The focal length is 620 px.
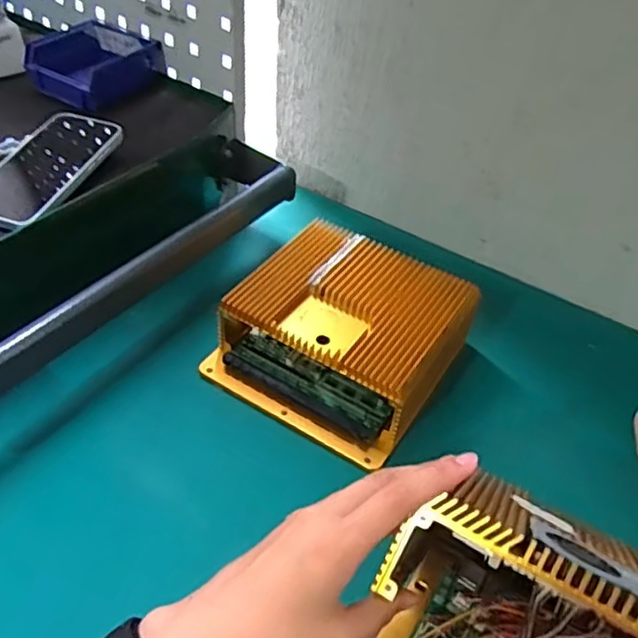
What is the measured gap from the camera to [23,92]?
2.312 feet

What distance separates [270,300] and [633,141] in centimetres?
34.2

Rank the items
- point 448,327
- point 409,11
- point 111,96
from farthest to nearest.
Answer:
point 111,96 > point 409,11 > point 448,327

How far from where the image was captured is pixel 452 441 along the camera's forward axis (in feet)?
1.741

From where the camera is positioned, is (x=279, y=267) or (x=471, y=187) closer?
(x=279, y=267)

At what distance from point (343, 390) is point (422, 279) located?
125 mm

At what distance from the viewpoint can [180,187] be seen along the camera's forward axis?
69.2 cm

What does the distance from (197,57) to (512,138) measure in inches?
13.40

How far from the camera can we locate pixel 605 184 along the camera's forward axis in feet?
1.902

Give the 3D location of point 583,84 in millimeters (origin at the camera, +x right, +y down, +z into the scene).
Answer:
(225, -200, 542)

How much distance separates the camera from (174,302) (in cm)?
62.9

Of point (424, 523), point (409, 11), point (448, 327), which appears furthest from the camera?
point (409, 11)

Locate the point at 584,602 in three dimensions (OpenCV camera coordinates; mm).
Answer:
(138, 148, 327)

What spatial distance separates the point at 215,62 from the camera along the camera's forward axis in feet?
2.166

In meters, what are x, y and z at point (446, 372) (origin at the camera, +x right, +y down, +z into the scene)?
(0.119, 0.051, 0.587)

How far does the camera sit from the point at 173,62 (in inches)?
27.25

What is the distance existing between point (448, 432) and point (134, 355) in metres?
0.294

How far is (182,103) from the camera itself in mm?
675

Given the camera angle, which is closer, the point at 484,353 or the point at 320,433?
the point at 320,433

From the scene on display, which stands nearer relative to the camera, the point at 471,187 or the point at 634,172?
the point at 634,172

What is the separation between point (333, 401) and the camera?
0.537 metres

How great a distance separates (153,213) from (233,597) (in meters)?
0.481

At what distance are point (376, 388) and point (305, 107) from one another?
391mm
